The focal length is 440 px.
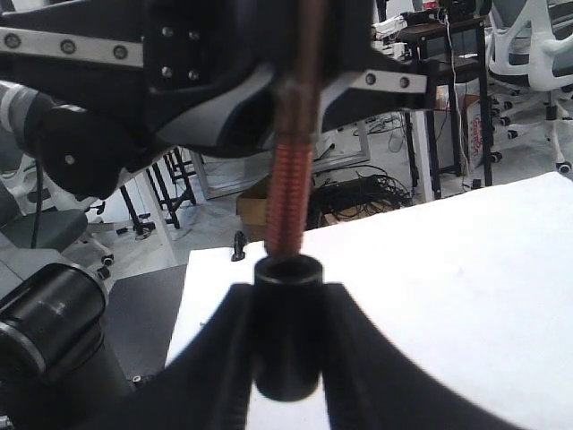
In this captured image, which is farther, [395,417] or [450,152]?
[450,152]

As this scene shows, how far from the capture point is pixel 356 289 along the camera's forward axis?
54.1 centimetres

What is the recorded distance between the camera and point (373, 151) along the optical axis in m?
2.814

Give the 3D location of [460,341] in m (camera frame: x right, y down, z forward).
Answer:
(0.169, 0.143, 0.431)

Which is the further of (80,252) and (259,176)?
(259,176)

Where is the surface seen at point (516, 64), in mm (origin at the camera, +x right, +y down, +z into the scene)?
(1051, -596, 2029)

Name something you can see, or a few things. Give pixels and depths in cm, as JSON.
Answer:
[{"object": "dull coppery metal bolt", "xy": [289, 193], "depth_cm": 9.9}, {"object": "smooth black sleeve", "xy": [289, 344], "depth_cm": 10.2}]

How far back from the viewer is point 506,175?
84.53 inches

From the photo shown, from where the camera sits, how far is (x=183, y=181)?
3.025 metres

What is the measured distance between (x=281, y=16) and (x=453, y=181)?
2.270 metres

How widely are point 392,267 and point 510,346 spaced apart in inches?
6.99

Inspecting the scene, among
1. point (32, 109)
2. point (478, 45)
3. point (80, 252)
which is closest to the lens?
point (32, 109)

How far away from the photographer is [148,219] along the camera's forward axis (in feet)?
8.878

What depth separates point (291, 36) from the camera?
80 mm

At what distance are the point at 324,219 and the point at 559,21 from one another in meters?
1.523

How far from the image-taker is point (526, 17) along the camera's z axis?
188.6cm

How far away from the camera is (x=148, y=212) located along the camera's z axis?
272.2 cm

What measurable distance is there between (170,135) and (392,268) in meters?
0.479
